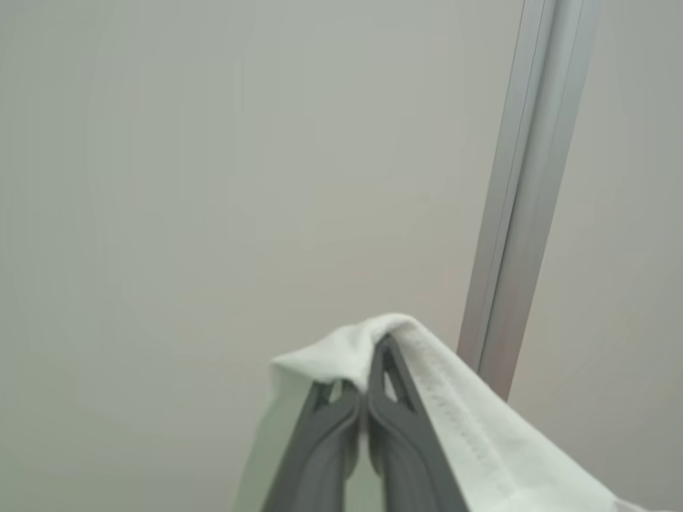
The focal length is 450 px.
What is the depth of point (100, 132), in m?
0.34
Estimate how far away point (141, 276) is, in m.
0.38
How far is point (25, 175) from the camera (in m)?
0.34
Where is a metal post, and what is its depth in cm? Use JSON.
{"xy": [528, 181], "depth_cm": 40.2}
